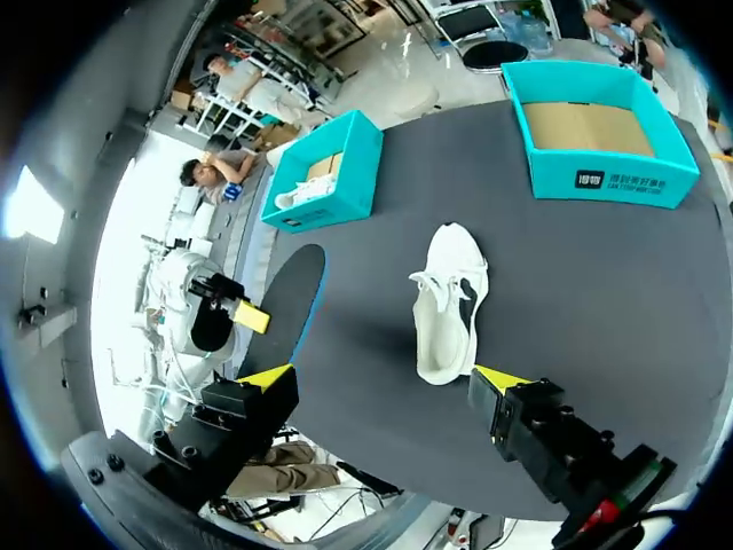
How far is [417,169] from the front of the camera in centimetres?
55.8

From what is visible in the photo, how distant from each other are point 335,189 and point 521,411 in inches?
20.85

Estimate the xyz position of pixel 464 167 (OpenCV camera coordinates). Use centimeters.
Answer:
(18.3, -26.1, 48.5)

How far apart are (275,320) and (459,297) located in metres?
0.271

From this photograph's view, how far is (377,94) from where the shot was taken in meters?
2.037

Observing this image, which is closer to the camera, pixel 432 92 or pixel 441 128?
pixel 441 128

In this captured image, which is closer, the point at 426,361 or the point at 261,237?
the point at 426,361

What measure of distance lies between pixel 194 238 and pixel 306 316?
2122mm

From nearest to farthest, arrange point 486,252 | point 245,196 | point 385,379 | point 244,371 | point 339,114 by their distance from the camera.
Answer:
point 244,371
point 486,252
point 385,379
point 245,196
point 339,114

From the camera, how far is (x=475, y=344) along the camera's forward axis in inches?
15.80

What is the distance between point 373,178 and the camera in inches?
24.44

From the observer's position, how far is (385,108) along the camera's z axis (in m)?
1.901

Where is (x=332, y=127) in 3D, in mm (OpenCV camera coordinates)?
(-161, -480, 627)

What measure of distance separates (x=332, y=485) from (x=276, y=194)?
1.857m

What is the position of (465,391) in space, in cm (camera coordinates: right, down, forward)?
(15.1, 20.3, 39.7)

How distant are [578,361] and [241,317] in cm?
50.2

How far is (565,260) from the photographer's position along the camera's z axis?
1.112 feet

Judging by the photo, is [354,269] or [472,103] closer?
[354,269]

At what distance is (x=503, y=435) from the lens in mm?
67

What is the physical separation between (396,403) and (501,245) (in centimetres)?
38.6

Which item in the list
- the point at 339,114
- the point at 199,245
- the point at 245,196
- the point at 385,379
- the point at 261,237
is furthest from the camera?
the point at 339,114

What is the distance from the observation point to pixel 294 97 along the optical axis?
6.022ft

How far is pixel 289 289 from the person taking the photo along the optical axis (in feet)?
0.784
